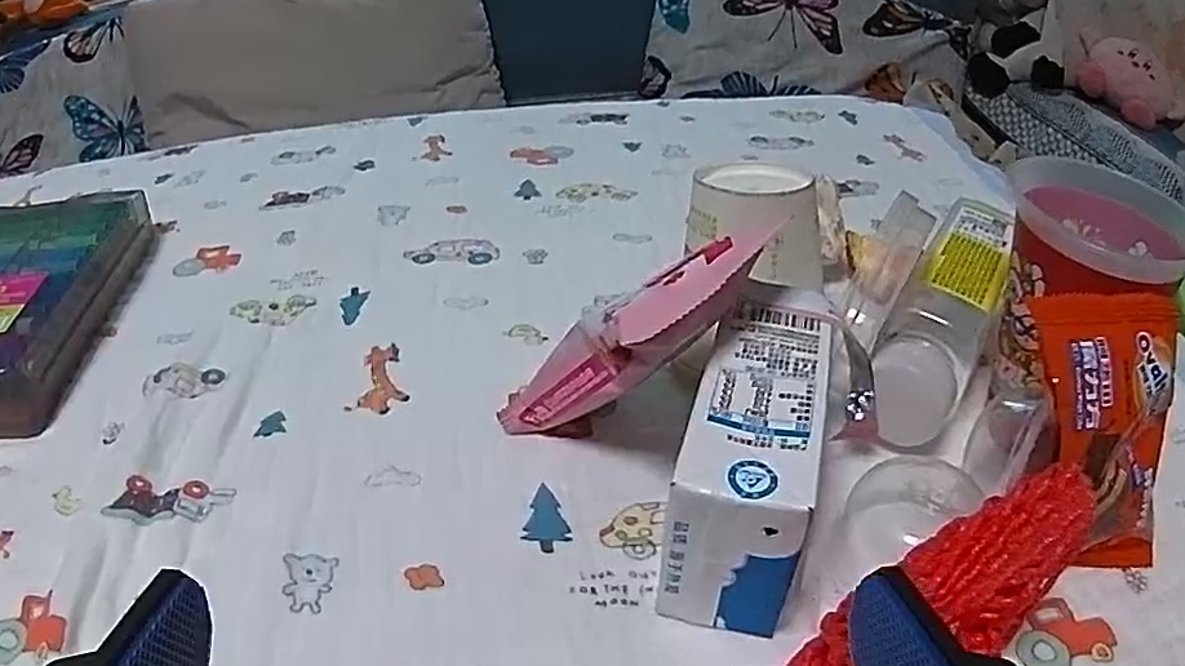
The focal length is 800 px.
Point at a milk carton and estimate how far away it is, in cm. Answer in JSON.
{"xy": [744, 485], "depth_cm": 20.8}
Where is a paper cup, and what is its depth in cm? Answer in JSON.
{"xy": [729, 194], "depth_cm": 30.0}
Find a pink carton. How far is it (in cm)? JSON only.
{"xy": [622, 340], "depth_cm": 22.9}
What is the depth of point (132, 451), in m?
0.326
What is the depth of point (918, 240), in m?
0.281
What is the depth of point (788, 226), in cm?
30.0
